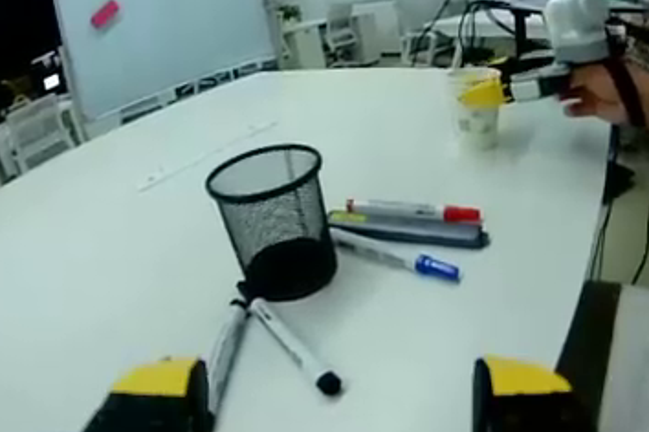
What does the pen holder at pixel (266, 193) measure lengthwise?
12.5 cm
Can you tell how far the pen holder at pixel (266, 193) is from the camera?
24.6 cm
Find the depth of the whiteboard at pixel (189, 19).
134.0 cm
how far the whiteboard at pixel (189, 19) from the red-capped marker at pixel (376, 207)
132.4 cm
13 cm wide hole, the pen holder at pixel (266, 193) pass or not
yes
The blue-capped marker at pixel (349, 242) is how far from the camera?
33.2 cm
